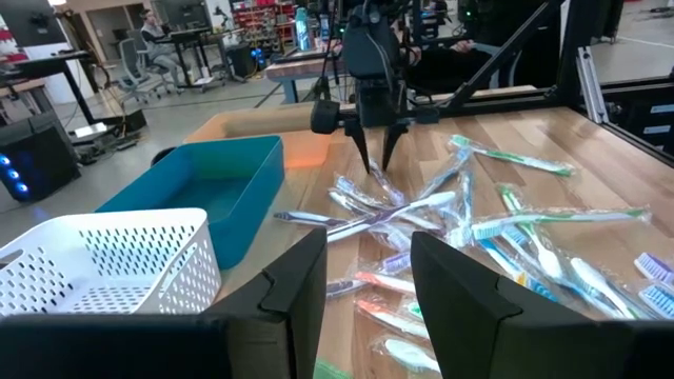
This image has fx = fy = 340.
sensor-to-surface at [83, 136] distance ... 343.0 cm.
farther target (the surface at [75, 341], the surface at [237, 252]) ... The surface at [237, 252].
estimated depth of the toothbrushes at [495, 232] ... 34.6 cm.
